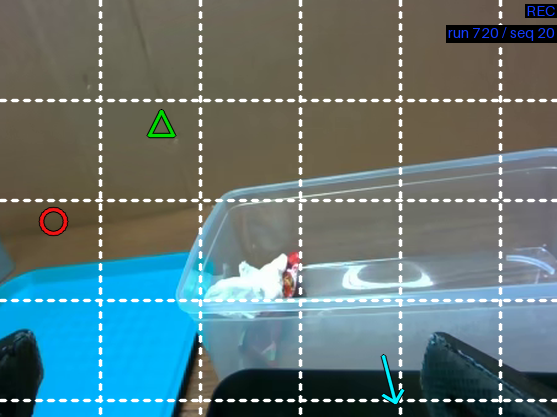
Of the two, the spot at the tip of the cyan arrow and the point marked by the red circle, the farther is the point marked by the red circle.
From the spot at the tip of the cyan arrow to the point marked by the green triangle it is 472mm.
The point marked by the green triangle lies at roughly 573mm from the camera.
